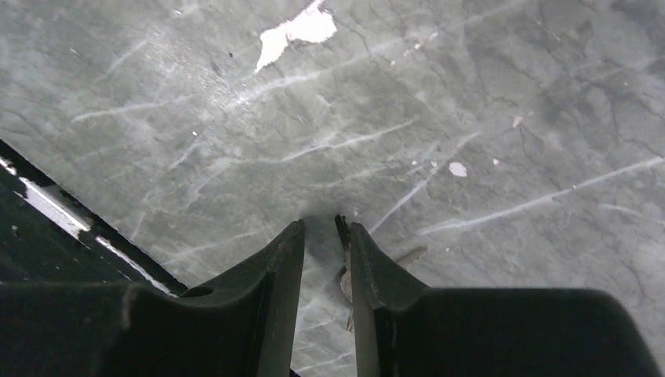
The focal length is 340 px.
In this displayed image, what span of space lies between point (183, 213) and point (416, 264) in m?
0.11

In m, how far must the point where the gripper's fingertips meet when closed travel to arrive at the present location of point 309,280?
0.03

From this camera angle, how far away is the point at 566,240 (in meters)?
0.15

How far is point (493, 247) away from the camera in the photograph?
153 mm

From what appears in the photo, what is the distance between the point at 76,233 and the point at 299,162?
113 millimetres

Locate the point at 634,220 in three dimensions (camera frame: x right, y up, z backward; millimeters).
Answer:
(128, -14, -146)

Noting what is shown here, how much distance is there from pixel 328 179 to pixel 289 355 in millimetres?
68

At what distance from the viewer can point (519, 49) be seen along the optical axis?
124 mm

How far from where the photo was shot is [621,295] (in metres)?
0.16

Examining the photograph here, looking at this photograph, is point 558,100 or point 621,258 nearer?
point 558,100

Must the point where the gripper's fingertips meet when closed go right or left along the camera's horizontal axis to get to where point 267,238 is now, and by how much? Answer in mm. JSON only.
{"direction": "left", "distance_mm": 27}

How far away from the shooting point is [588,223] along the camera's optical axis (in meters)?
0.15

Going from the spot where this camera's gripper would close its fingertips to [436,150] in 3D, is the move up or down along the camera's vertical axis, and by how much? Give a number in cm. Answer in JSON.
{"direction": "up", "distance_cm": 3.4}

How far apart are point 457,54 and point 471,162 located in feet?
0.14

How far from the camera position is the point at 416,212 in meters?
0.15

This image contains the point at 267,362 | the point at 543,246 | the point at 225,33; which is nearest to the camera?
the point at 267,362

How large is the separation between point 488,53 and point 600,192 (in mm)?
77

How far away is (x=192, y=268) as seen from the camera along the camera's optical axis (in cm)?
16.3

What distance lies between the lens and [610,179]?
14.0 cm

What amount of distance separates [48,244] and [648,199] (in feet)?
0.89

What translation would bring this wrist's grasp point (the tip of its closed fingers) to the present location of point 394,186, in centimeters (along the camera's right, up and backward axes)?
(3.0, 1.9, 0.5)

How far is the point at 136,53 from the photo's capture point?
0.13 m

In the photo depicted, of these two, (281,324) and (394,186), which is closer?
(281,324)

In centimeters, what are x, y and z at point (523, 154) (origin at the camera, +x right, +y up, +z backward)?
(7.5, 1.3, -13.8)

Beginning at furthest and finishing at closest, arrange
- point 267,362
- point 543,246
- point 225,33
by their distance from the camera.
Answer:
point 543,246 > point 225,33 > point 267,362

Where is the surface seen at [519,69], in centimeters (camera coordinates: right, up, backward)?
(6.8, 4.4, -12.6)

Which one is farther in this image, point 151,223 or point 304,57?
point 151,223
